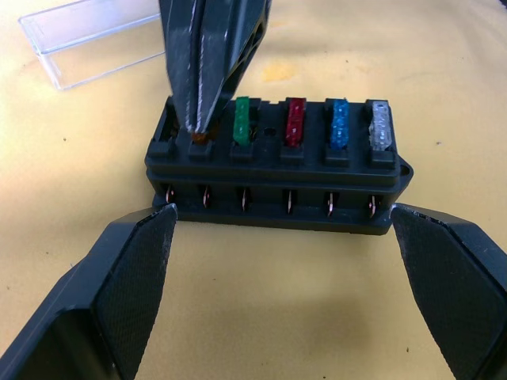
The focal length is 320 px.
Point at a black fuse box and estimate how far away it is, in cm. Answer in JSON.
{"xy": [268, 182], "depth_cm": 11.3}
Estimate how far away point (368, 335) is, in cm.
10.4
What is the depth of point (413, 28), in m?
0.210
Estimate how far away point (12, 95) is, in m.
0.169
